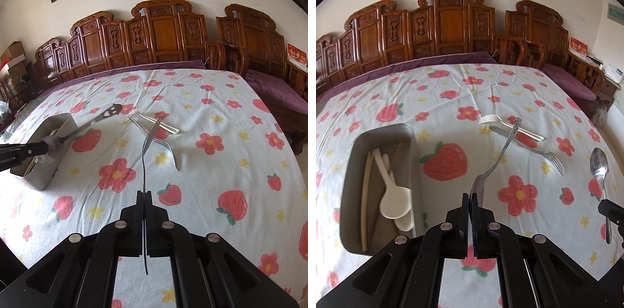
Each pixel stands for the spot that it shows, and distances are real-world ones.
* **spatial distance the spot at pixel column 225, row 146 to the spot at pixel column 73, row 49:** 171 centimetres
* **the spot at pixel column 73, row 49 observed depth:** 109 centimetres
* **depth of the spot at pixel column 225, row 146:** 26 centimetres
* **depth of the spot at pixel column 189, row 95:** 40 centimetres
